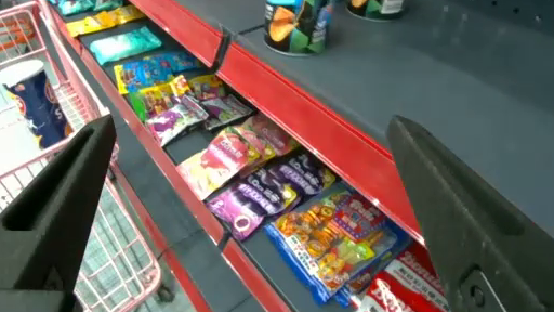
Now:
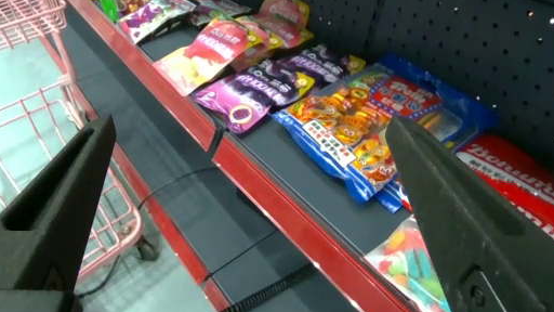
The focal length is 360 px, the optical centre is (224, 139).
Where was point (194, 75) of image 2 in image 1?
[207, 183]
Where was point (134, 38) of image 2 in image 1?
[160, 142]
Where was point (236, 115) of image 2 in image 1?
[238, 223]
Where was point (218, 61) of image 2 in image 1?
[225, 172]
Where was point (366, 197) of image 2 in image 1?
[324, 299]
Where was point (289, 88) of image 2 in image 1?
[278, 198]
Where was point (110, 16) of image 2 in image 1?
[140, 116]
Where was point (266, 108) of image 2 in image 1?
[260, 218]
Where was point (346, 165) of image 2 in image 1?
[313, 274]
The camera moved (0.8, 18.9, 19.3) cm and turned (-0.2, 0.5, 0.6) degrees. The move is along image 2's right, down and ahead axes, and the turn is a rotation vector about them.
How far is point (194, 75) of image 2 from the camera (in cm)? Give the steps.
Same point in image 1: (207, 183)
Lens distortion: small
With the camera's turn undone = (207, 183) rotated by (0.2, -0.5, -0.6) degrees = (204, 182)
Shift in y = 182 - 75 = 107 px
Pixels from centre = 182 - 139 = 43 px
Depth = (focal length * move down - pixels from centre * move ahead) / shift = (360 * 18.9 - 43 * 19.3) / 107 = (6804 - 829.9) / 107 = 5974.1 / 107 = 55.8 cm
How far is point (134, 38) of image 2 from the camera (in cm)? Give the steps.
Same point in image 1: (160, 142)
Lens distortion: small
With the camera's turn undone = (160, 142) rotated by (0.2, -0.5, -0.6) degrees = (157, 141)
Shift in y = 141 - 38 = 103 px
Pixels from centre = 141 - 139 = 2 px
Depth = (focal length * move down - pixels from centre * move ahead) / shift = (360 * 18.9 - 2 * 19.3) / 103 = (6804 - 38.6) / 103 = 6765.4 / 103 = 65.7 cm
